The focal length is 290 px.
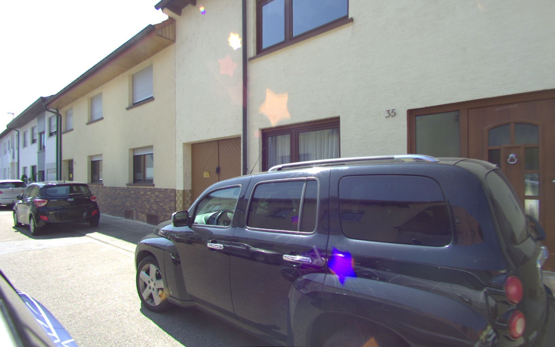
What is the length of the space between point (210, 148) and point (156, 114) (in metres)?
2.73

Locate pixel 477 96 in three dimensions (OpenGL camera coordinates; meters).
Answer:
(2.66, 0.96, -3.74)

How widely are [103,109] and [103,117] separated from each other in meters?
0.32

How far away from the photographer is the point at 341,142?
5104 mm

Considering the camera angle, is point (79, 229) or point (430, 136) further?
point (79, 229)

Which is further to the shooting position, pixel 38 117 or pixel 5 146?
pixel 5 146

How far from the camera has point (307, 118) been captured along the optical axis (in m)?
5.43

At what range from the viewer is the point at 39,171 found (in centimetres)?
2051

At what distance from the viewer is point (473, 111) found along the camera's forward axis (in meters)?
3.83

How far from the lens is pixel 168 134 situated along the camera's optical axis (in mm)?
8817

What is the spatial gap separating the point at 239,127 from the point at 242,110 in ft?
1.35

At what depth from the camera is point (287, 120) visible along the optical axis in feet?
18.9

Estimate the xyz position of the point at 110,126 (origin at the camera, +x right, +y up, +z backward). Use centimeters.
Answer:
(-664, 182, -1177)

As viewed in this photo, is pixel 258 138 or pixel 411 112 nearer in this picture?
pixel 411 112

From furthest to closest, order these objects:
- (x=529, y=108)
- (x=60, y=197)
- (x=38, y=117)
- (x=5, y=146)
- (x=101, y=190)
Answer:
(x=5, y=146), (x=38, y=117), (x=101, y=190), (x=60, y=197), (x=529, y=108)

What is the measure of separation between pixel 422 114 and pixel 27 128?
94.2ft

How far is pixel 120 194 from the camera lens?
36.0 ft

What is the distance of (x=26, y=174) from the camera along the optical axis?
23.8 metres

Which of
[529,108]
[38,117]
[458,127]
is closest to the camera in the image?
[529,108]

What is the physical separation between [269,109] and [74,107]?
45.1 ft

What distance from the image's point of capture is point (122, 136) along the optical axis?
11021 mm

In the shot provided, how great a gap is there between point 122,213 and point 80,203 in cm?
239

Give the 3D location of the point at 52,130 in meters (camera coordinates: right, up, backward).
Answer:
(-14.13, 2.63, -18.42)
